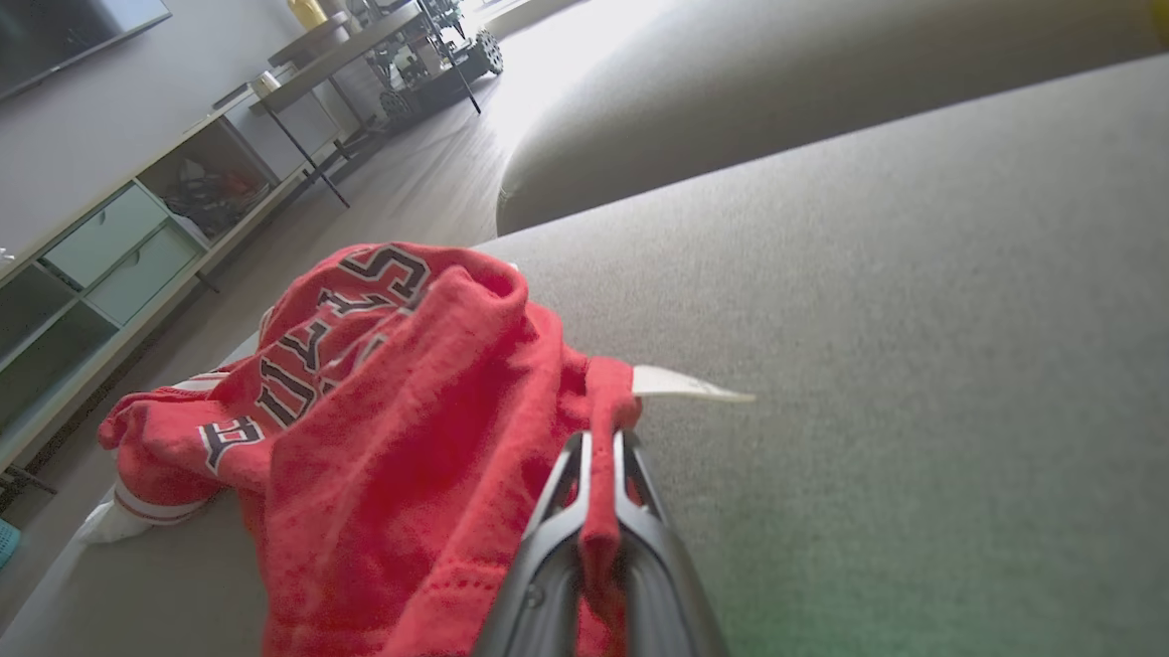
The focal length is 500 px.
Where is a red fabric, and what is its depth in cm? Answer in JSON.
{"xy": [389, 486], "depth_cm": 11.5}
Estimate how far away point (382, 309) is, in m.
0.240
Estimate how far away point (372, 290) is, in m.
0.253
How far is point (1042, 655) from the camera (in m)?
0.098
